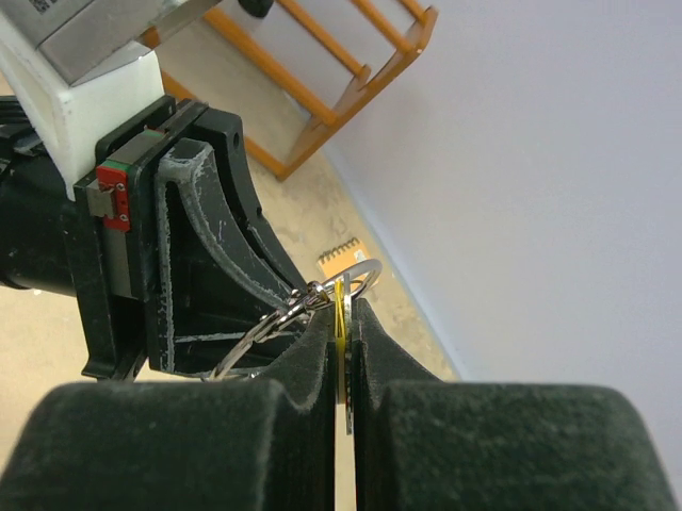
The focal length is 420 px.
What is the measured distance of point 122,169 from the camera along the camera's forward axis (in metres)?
0.117

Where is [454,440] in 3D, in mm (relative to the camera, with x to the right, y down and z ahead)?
(8, 14, 32)

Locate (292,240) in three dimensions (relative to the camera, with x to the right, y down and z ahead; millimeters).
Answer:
(-84, -32, 634)

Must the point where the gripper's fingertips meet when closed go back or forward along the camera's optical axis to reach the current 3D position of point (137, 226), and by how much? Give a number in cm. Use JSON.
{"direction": "back", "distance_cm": 2.4}

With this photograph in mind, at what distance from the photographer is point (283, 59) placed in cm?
53.8

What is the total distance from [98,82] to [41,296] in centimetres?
39.5

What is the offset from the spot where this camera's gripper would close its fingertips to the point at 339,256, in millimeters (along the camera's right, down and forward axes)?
(-13, -24, 520)

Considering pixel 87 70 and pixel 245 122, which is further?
pixel 245 122

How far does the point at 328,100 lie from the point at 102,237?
514mm

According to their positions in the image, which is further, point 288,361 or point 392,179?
point 392,179

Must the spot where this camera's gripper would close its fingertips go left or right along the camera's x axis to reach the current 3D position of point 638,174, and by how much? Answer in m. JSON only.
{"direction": "right", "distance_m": 0.358}

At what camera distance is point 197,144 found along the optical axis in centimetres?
14.0

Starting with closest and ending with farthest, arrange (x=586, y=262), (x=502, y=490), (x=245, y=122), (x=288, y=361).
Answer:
(x=502, y=490), (x=288, y=361), (x=586, y=262), (x=245, y=122)

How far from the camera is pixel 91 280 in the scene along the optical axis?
135 mm

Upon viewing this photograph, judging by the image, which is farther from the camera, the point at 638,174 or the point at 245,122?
the point at 245,122

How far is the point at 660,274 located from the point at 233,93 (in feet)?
2.169

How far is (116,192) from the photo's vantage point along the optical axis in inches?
4.71

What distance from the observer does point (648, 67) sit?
18.26 inches

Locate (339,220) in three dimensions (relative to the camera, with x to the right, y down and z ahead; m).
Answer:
(-0.015, -0.068, 0.712)

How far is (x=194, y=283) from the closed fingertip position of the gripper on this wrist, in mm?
58

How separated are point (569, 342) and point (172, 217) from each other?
664 mm

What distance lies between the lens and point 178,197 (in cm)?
13.1

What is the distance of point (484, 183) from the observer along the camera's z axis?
628 millimetres

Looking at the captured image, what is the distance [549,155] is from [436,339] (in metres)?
0.371

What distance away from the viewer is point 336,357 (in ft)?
0.316

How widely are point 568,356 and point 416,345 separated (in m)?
0.240

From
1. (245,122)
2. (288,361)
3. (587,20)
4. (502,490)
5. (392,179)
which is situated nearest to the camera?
(502,490)
